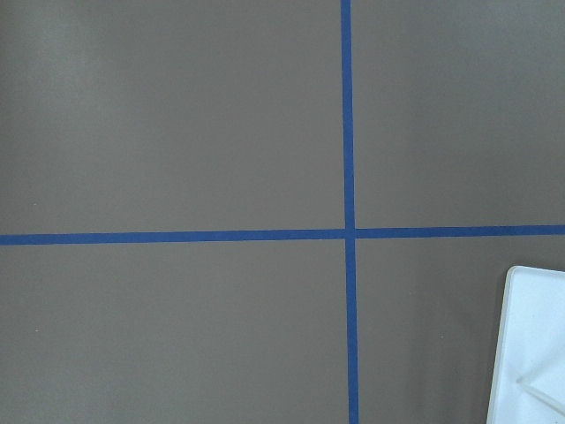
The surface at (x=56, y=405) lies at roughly 0.394 metres from the camera.
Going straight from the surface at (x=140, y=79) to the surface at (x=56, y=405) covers 0.327 metres.
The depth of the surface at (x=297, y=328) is 0.406 metres.
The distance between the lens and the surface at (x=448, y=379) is 0.412 metres.
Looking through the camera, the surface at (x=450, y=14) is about 0.417 metres away.
